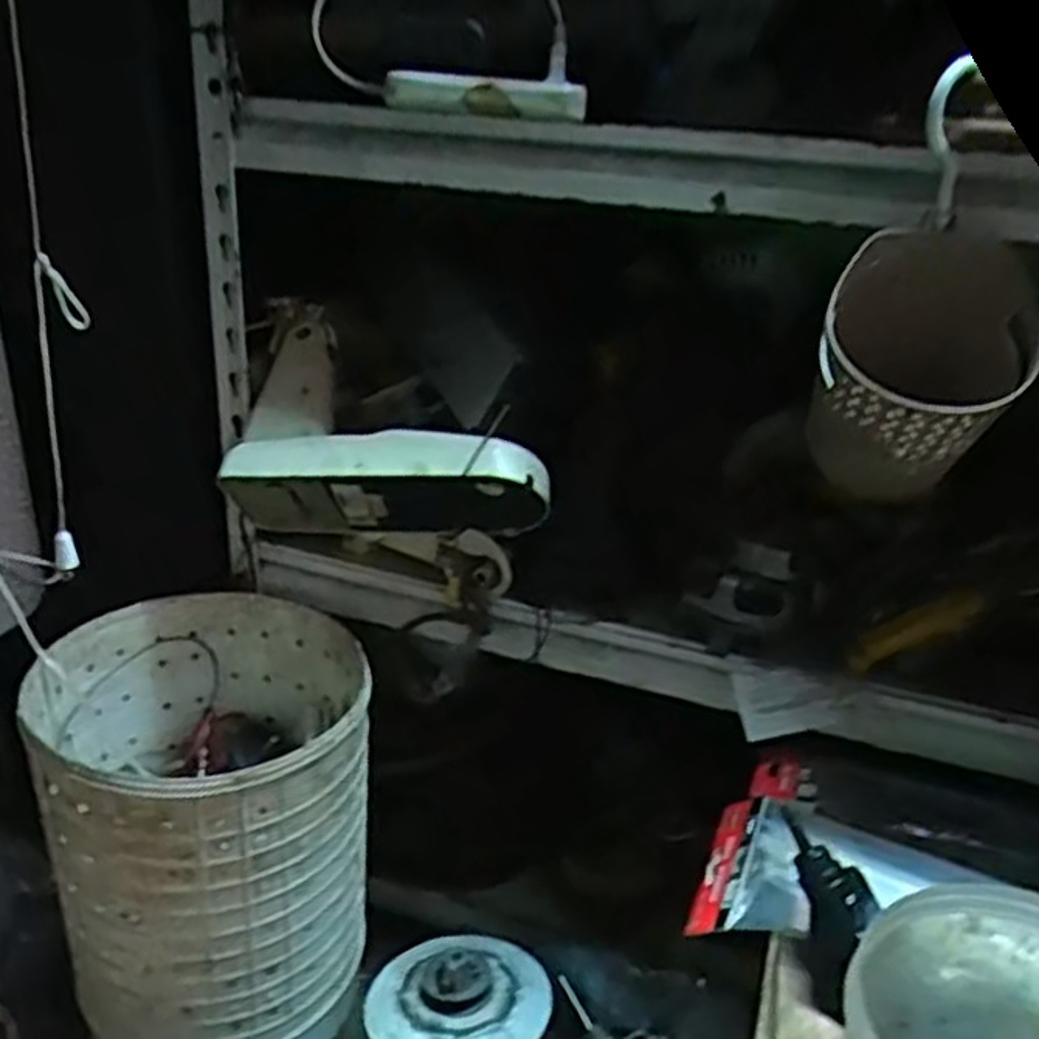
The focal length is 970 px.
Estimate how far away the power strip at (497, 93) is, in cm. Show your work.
Edges: (383, 89), (587, 102)
Actual size: about 13.8 cm
Size in pixels = sqrt((587 - 383)^2 + (102 - 89)^2) = 204 px
Distance = focal length * actual size / size in pixels = 970 * 13.8 / 204 = 65.6 cm
